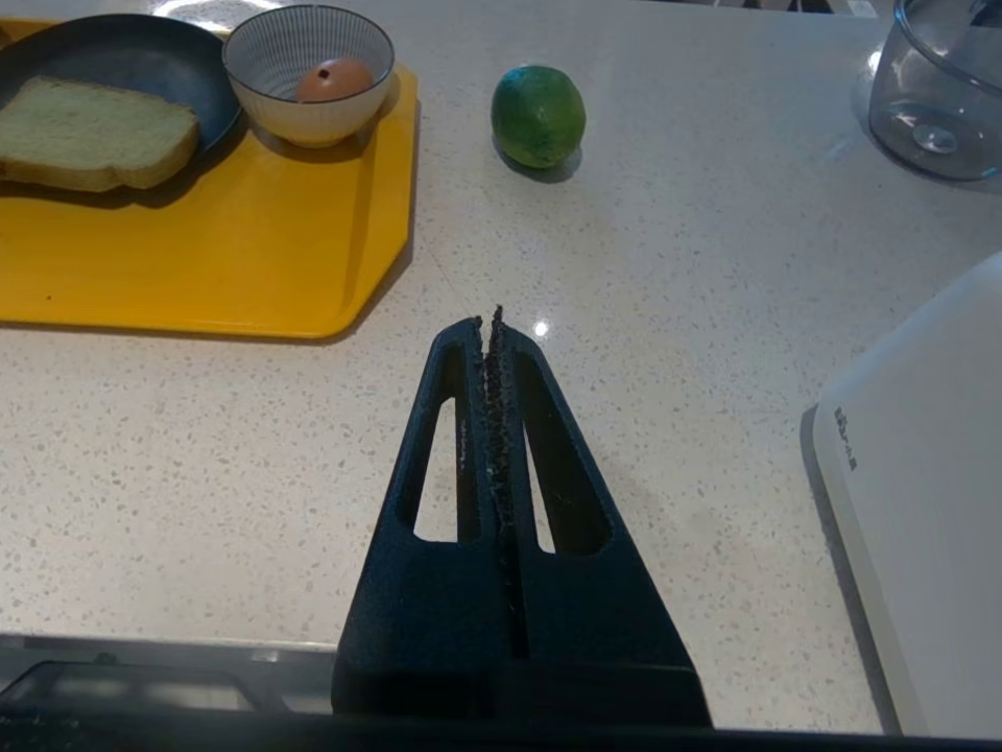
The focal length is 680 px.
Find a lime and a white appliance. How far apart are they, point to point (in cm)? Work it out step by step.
Lime: at (537, 113), depth ≈ 45.7 cm
White appliance: at (958, 471), depth ≈ 27.0 cm
Offset in the image plane ≈ 25.7 cm
Depth offset = 45.7 − 27.0 = 18.7 cm
Straight-line distance = √(offset in the image plane² + depth offset²) = √(25.7² + 18.7²) = 31.8 cm
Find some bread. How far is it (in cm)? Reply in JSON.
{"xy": [80, 133], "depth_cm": 44.8}
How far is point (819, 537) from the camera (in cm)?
36.0
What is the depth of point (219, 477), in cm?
36.0
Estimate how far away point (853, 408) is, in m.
0.334
